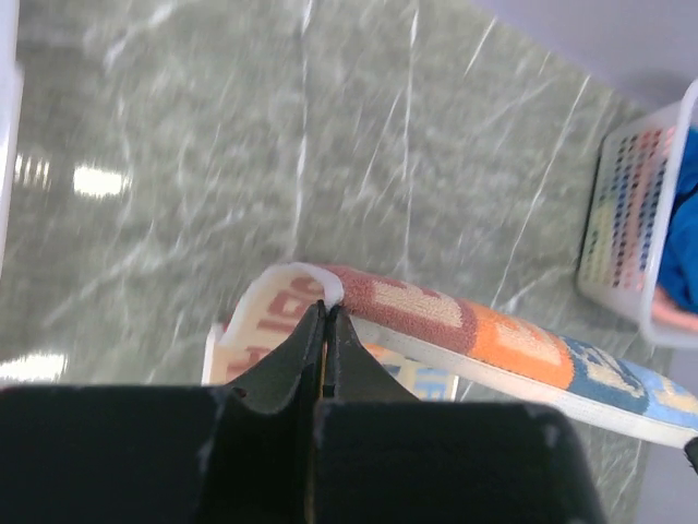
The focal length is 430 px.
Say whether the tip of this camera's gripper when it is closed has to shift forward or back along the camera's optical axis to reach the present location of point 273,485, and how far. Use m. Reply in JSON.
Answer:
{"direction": "back", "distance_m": 0.092}

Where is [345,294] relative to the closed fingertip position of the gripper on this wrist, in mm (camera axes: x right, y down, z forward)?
(5, -7, 1)

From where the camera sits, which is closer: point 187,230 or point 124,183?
point 124,183

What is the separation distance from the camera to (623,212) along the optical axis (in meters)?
0.454

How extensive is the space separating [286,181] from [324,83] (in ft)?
0.281

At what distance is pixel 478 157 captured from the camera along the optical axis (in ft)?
1.387

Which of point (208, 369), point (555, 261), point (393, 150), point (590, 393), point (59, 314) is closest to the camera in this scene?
point (590, 393)

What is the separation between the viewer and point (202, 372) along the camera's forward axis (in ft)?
1.079

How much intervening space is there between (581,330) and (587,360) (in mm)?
371

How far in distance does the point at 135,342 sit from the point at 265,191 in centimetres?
14.6

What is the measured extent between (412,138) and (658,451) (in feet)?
2.101

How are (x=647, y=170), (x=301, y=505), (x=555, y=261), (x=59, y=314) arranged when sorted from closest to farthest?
(x=301, y=505), (x=59, y=314), (x=647, y=170), (x=555, y=261)

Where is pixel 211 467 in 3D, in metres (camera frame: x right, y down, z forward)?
(-0.011, 0.016, 0.034)

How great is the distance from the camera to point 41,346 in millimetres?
280

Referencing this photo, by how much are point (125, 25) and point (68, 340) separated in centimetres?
21.2

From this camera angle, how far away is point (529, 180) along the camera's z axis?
458 millimetres

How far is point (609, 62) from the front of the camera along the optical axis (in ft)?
1.509

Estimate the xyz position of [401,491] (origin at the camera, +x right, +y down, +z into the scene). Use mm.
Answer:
(4, 16, 29)

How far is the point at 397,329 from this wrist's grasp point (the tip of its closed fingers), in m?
0.027

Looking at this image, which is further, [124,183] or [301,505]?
[124,183]

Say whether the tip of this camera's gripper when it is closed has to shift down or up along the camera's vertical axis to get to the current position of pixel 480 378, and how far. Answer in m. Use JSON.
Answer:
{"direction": "down", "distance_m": 0.029}

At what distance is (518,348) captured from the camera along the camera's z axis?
18.3 cm

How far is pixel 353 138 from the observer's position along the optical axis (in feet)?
1.183

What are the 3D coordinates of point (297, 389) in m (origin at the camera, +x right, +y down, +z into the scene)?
(-0.009, 0.023, 0.078)

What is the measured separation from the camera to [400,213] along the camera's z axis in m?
0.391

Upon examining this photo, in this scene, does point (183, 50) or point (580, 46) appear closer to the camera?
point (183, 50)

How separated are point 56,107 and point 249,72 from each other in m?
0.129
